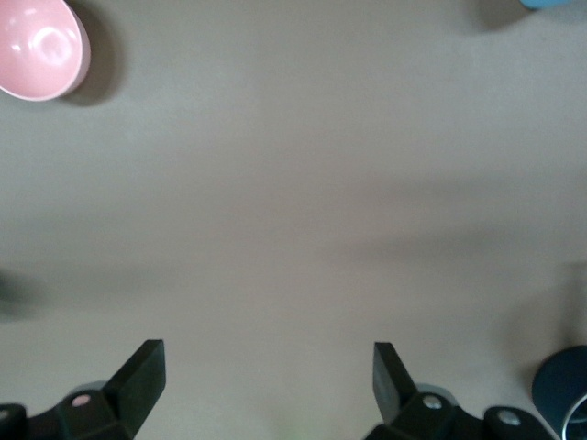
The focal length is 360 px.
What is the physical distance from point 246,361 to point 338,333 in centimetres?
16.4

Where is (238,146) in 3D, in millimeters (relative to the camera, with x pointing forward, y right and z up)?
(499, -80, 106)

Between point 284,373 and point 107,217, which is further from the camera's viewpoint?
point 284,373

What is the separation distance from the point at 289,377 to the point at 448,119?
0.476m

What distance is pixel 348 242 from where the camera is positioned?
0.534 m

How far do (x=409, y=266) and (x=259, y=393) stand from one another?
0.338 meters

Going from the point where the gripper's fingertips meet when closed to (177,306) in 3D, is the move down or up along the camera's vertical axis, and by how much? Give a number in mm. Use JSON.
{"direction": "down", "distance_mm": 77}

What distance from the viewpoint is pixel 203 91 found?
1.573ft

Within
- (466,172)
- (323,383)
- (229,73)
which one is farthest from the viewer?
(323,383)

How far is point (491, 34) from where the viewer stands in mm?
455

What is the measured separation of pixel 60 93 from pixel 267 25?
268mm

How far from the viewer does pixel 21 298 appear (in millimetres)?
571

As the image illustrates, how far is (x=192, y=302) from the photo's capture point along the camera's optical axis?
567 mm

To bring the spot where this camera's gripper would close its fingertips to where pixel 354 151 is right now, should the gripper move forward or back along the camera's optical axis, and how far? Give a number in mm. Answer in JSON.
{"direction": "forward", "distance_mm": 334}

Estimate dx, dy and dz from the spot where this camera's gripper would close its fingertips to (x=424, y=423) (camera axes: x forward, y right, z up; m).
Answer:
(-0.069, 0.046, 0.005)

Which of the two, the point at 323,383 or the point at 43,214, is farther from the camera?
the point at 323,383

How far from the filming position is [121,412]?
11.4cm

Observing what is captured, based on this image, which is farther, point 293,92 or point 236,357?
point 236,357

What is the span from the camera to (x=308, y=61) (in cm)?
46.7

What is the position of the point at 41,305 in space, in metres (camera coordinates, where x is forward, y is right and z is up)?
(0.574, -0.415, -0.138)

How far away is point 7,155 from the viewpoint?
0.508 meters

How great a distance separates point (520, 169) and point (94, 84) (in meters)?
0.604

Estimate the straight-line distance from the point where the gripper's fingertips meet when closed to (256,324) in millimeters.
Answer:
429

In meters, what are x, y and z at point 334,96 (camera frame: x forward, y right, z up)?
(0.479, 0.052, 0.169)

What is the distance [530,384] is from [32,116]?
0.885 m

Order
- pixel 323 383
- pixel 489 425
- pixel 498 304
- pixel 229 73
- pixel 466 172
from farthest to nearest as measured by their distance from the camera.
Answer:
pixel 323 383
pixel 498 304
pixel 466 172
pixel 229 73
pixel 489 425

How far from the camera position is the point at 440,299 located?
1.828ft
